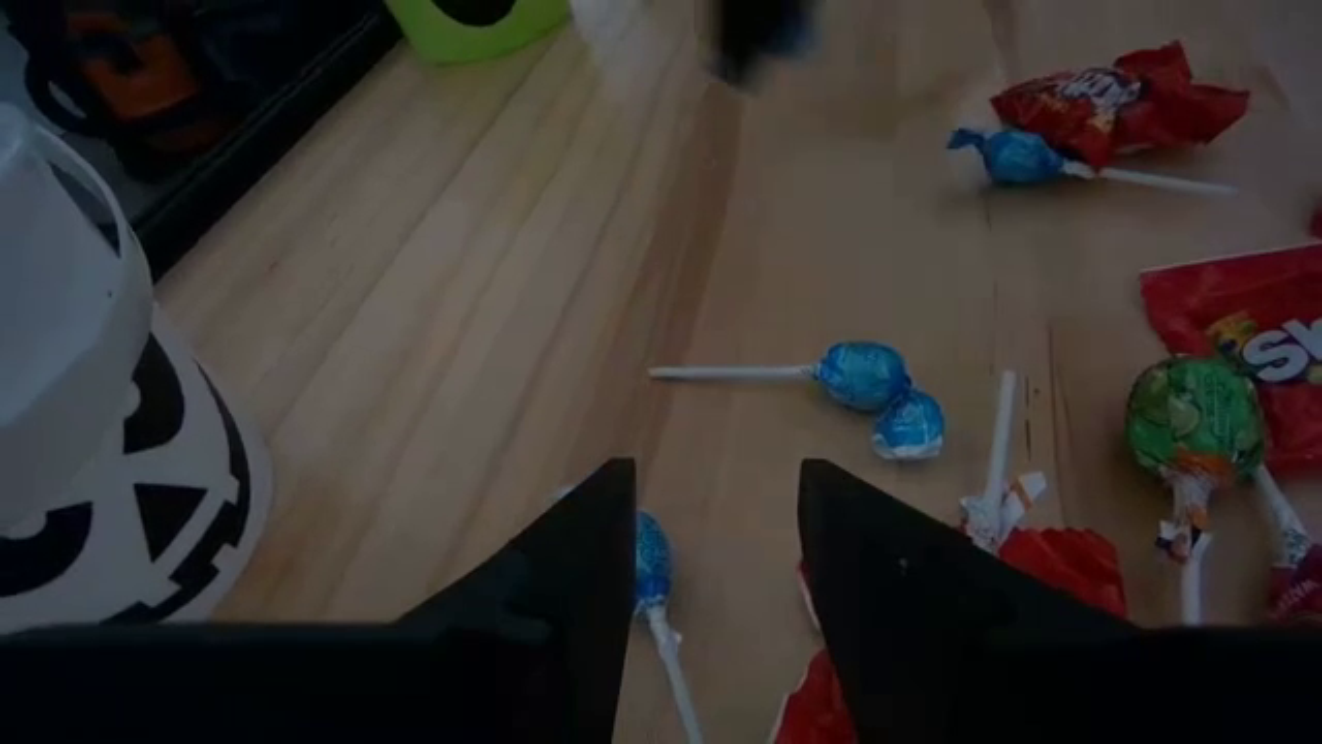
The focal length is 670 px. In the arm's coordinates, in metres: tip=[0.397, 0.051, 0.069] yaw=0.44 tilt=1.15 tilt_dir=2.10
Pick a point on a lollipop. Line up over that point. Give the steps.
Lollipop: pixel (1021, 162)
Going straight down, the gripper lands at: (762, 661)
Error right in the image ~ 0.111 m
Error up in the image ~ 0.160 m
Image right, in the arm's axes = (cos(yaw), sin(yaw)) = (cos(0.44), sin(0.44)) = (0.905, 0.426)
Image up, in the arm's axes = (-sin(yaw), cos(yaw)) = (-0.426, 0.905)
Move = error right * image right + error up * image up = 0.111 * (0.905, 0.426) + 0.160 * (-0.426, 0.905) = (0.032, 0.192) m
New position = tip + move = (0.397, 0.051) + (0.032, 0.192) = (0.429, 0.243) m
Distance to move = sqrt(0.032**2 + 0.192**2) = 0.195 m
Lined up before moving (within 0.02 m)? 0.195 >= 0.02, so no
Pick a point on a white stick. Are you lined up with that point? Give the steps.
White stick: pixel (664, 633)
Going straight down, the gripper lands at: (762, 661)
Error right in the image ~ -0.023 m
Error up in the image ~ 0.008 m
Image right, in the arm's axes = (cos(yaw), sin(yaw)) = (cos(0.44), sin(0.44)) = (0.905, 0.426)
Image up, in the arm's axes = (-sin(yaw), cos(yaw)) = (-0.426, 0.905)
Move = error right * image right + error up * image up = -0.023 * (0.905, 0.426) + 0.008 * (-0.426, 0.905) = (-0.024, -0.003) m
New position = tip + move = (0.397, 0.051) + (-0.024, -0.003) = (0.373, 0.048) m
Distance to move = sqrt((-0.024)**2 + (-0.003)**2) = 0.024 m
Lined up (within 0.02 m)? 0.024 >= 0.02, so no
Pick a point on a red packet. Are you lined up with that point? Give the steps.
Red packet: pixel (1126, 106)
Going straight down, the gripper lands at: (762, 661)
Error right in the image ~ 0.149 m
Error up in the image ~ 0.172 m
Image right, in the arm's axes = (cos(yaw), sin(yaw)) = (cos(0.44), sin(0.44)) = (0.905, 0.426)
Image up, in the arm's axes = (-sin(yaw), cos(yaw)) = (-0.426, 0.905)
Move = error right * image right + error up * image up = 0.149 * (0.905, 0.426) + 0.172 * (-0.426, 0.905) = (0.062, 0.219) m
New position = tip + move = (0.397, 0.051) + (0.062, 0.219) = (0.459, 0.270) m
Distance to move = sqrt(0.062**2 + 0.219**2) = 0.228 m
Lined up (within 0.02 m)? 0.228 >= 0.02, so no
